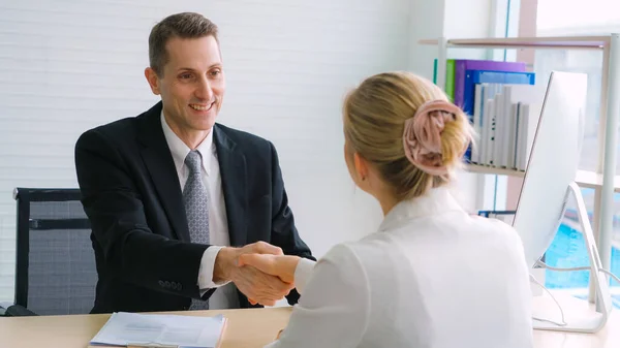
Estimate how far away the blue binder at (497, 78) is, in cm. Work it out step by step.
Edge pixels: (464, 83), (534, 83)
Actual size: about 26.6 cm
Apparent size = 534 - 464 = 70 px
Focal length: about 810 px
Depth = focal length * actual size / apparent size = 810 * 26.6 / 70 = 307.8 cm
